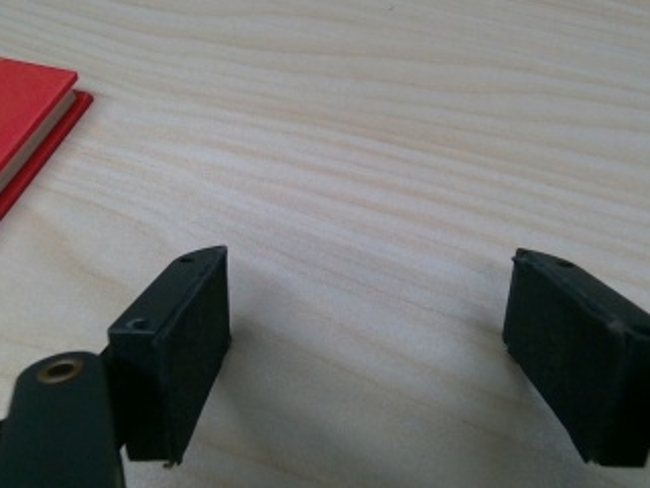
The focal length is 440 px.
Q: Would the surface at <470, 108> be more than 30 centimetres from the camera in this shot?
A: No
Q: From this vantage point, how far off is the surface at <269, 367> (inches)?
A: 4.0
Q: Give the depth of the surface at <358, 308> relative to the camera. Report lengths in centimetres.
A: 10.9
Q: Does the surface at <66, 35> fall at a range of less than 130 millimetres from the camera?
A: No
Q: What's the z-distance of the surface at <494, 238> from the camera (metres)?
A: 0.119
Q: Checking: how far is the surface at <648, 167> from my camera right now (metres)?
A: 0.132
